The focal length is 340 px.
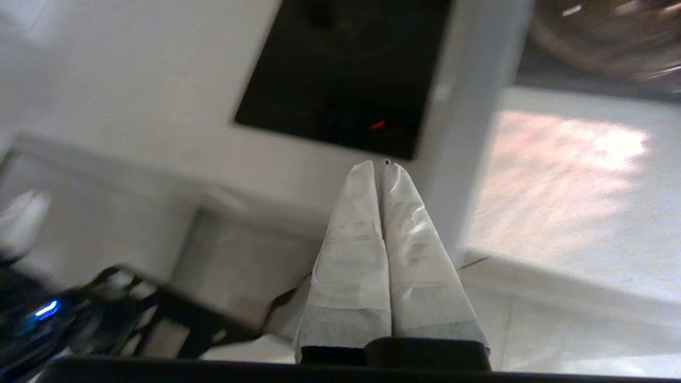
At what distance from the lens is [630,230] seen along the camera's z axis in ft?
1.391

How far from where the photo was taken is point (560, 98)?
474mm

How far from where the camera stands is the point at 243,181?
1.756 feet

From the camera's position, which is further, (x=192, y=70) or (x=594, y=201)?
(x=192, y=70)

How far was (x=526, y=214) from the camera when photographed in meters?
0.450

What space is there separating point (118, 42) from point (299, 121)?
0.444 m

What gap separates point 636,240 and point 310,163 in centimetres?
43.7

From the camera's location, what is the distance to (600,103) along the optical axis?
461 mm

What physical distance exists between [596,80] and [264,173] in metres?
0.491

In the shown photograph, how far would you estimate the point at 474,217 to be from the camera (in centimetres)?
46.0

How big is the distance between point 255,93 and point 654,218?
0.589m

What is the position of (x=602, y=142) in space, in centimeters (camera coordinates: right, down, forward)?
(34.8, -6.7, 45.2)

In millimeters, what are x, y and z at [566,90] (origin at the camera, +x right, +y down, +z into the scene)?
(314, -143, 473)

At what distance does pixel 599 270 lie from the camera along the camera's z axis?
0.418 meters

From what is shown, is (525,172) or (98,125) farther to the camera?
(98,125)

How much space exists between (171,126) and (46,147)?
11.08 inches

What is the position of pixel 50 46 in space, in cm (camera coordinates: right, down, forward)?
(-60.8, -30.6, 70.8)

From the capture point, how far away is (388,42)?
49.6 cm

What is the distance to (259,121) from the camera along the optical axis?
0.555 meters

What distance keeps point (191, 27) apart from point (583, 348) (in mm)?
809
